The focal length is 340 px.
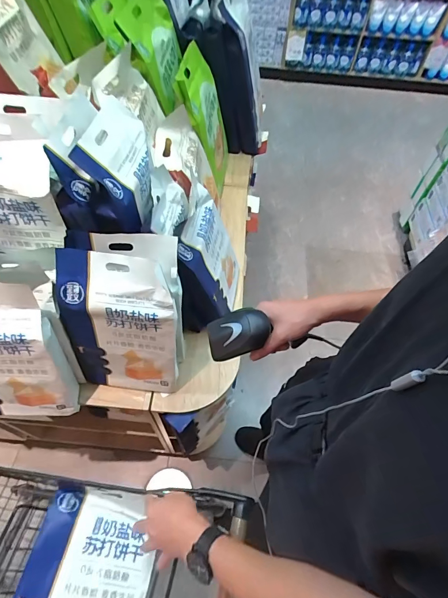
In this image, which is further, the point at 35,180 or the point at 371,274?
the point at 371,274

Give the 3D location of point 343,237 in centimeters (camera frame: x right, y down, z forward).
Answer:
(76.0, -39.0, 214.9)

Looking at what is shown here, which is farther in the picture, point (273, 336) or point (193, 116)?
point (193, 116)

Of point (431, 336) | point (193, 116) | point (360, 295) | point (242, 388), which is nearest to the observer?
point (431, 336)

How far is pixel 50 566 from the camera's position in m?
0.589

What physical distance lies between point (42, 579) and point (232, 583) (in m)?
0.400

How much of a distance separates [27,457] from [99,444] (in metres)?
0.324

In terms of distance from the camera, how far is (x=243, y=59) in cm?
127.8

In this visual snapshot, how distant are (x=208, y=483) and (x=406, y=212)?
6.718 feet

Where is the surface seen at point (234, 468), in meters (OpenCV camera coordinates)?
(0.043, 0.675, 1.350)

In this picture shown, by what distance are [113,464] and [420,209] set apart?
2.030 meters

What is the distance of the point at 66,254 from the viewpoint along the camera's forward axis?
585 mm

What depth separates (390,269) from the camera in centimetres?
198.5

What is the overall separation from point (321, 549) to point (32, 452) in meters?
1.344

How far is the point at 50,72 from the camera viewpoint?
2.616ft

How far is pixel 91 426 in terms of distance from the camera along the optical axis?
1.015 metres

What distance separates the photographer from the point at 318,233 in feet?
6.997

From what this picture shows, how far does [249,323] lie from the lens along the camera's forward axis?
20.25 inches

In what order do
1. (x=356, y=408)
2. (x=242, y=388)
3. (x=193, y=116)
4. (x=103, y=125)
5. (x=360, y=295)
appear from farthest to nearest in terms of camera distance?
(x=242, y=388)
(x=193, y=116)
(x=103, y=125)
(x=360, y=295)
(x=356, y=408)

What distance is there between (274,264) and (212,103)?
100.6 centimetres

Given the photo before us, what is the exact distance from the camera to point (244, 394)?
148.3cm

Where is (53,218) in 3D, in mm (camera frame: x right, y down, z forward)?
(-299, -141, 593)
